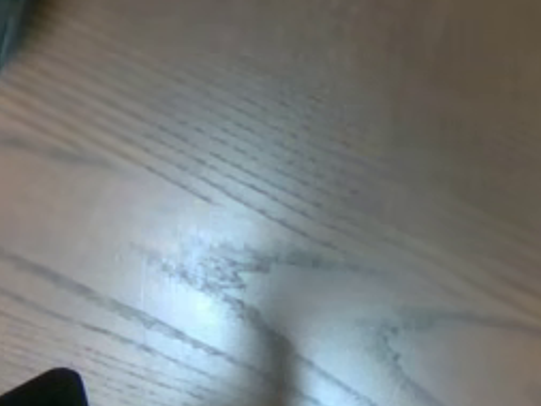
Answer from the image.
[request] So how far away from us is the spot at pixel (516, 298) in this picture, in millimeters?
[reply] 356
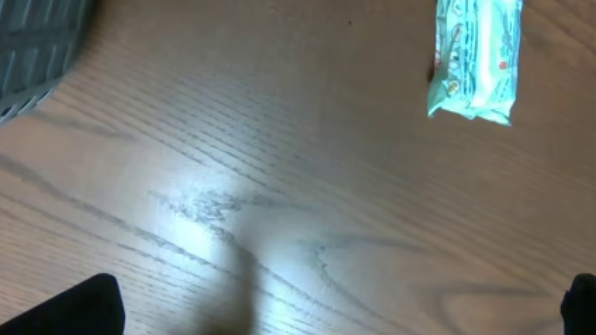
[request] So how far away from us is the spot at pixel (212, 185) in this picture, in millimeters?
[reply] 362
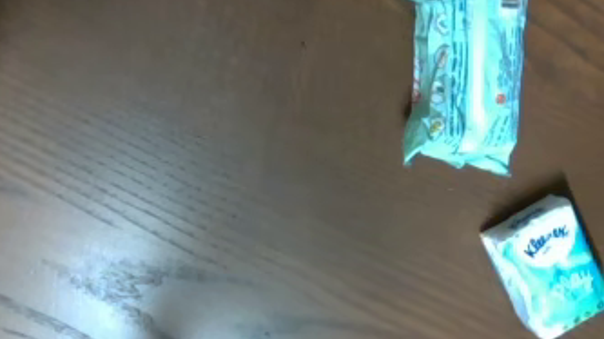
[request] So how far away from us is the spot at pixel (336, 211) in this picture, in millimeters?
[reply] 356
